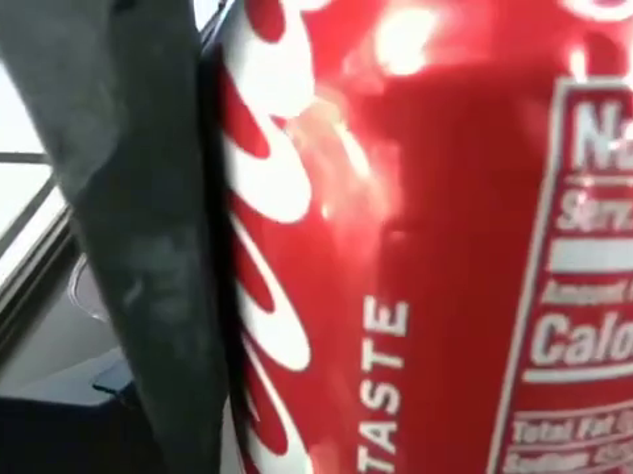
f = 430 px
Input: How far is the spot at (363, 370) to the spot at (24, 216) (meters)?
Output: That's roughly 2.029 m.
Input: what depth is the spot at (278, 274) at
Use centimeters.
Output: It's roughly 5.3 cm from the lens.
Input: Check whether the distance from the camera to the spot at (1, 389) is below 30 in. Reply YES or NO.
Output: YES
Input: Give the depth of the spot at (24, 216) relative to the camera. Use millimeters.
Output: It's 1726 mm away.
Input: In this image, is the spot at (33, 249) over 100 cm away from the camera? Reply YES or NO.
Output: NO
